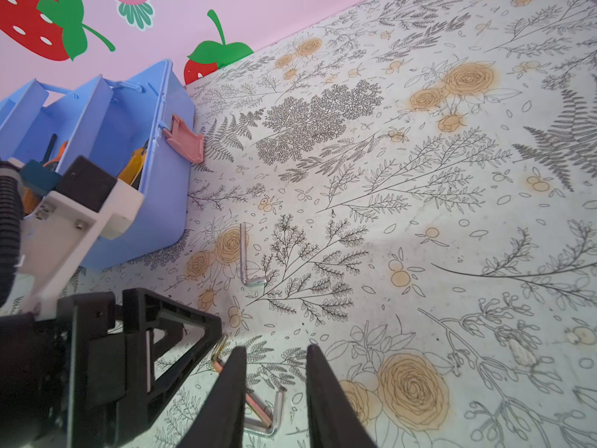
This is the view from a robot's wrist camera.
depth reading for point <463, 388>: 159 millimetres.
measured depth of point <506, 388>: 155 millimetres.
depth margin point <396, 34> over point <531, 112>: 99 millimetres.
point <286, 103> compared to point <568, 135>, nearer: Point <568, 135>.
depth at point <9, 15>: 359 millimetres.
